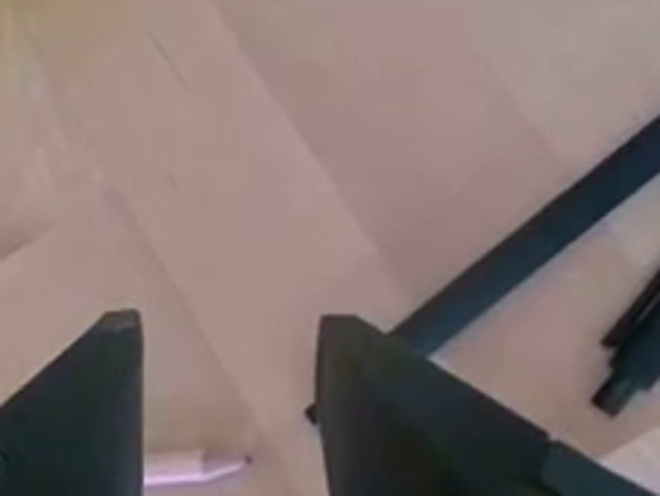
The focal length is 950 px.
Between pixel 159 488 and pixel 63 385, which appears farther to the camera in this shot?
pixel 159 488

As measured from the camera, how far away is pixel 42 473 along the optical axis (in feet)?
0.21

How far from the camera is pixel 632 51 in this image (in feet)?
0.78

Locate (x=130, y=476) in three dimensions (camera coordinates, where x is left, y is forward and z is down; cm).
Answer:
(1.8, 8.4, 2.0)

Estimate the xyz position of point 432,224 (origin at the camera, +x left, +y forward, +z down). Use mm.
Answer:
(-23, 235, -6)

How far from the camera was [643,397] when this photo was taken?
22.8 cm

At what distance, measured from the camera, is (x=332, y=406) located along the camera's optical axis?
0.327 ft

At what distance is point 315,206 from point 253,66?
0.04 metres

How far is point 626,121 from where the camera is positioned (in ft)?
0.77

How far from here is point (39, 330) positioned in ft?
0.78

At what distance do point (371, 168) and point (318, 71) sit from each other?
28 millimetres

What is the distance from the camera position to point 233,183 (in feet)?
0.79

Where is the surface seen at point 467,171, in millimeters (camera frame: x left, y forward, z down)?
(-31, 237, -18)

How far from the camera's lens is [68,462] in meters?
0.07

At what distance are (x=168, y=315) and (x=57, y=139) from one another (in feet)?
0.18

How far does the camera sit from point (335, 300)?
234mm

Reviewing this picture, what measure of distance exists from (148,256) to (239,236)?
2.4 centimetres

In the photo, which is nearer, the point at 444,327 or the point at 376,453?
the point at 376,453

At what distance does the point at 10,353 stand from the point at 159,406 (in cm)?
4.2

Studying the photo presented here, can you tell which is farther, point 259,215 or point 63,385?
point 259,215

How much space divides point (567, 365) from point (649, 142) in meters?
0.05
